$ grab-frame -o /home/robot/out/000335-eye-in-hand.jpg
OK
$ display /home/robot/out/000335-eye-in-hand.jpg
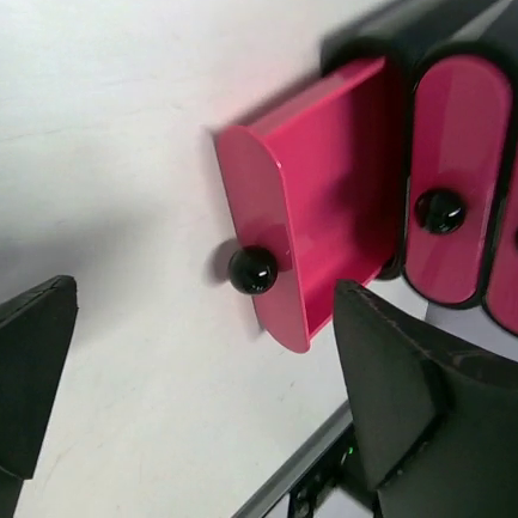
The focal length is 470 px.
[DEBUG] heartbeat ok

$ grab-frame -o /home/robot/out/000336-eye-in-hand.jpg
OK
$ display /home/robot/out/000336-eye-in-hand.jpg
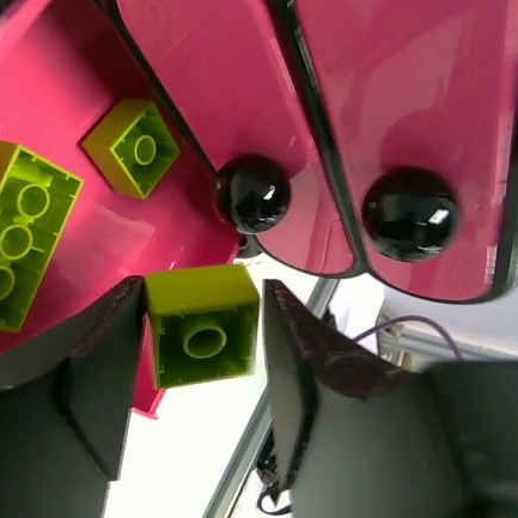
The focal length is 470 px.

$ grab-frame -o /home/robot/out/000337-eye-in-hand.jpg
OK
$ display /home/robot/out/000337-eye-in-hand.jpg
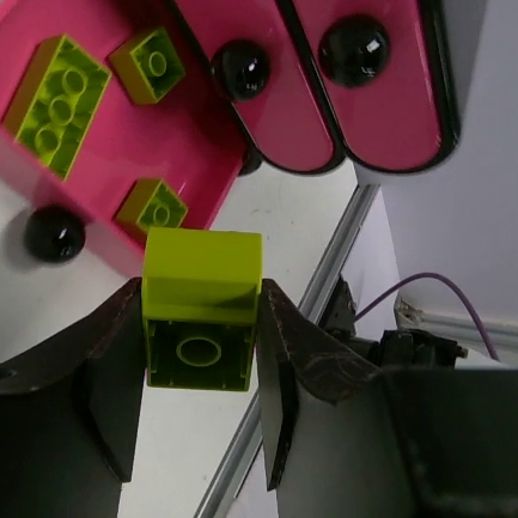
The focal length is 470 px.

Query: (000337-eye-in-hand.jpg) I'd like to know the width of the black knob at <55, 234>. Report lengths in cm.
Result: Close to 2.8 cm.
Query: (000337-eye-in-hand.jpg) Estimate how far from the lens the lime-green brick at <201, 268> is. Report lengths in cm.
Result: 12.8 cm or so.
